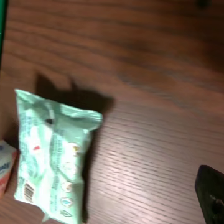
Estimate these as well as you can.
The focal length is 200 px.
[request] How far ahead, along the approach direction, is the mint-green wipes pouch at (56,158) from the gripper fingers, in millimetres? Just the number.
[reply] 67
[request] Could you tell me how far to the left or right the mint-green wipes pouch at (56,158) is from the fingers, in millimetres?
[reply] 29 to the left
